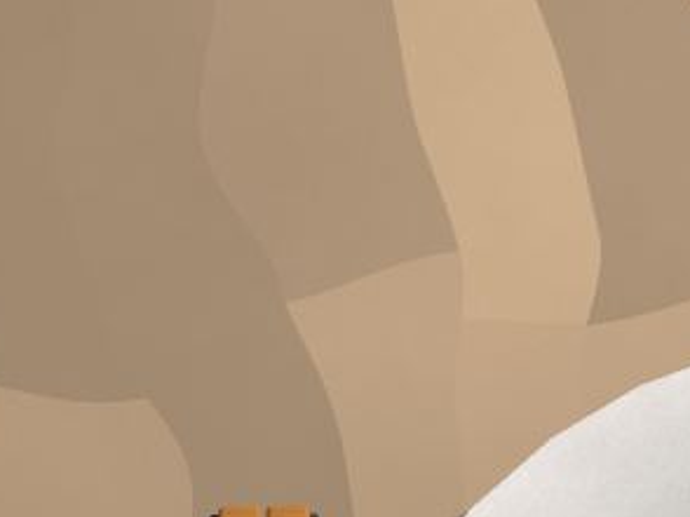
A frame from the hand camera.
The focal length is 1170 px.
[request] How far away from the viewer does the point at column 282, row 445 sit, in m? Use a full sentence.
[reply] Seen from the camera, the point at column 282, row 445 lies at a depth of 0.186 m.
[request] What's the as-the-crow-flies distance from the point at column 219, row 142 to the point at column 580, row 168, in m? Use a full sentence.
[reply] As the crow flies, the point at column 219, row 142 to the point at column 580, row 168 is 0.062 m.
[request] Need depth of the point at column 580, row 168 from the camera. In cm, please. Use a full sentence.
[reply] The range from the camera to the point at column 580, row 168 is 20.6 cm.
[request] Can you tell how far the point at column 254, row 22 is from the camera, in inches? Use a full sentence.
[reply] Along the camera's viewing axis, the point at column 254, row 22 is 7.9 in out.
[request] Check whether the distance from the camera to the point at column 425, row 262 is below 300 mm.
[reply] Yes.
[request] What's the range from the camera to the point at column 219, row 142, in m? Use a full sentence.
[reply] From the viewpoint of this photo, the point at column 219, row 142 is 0.195 m away.
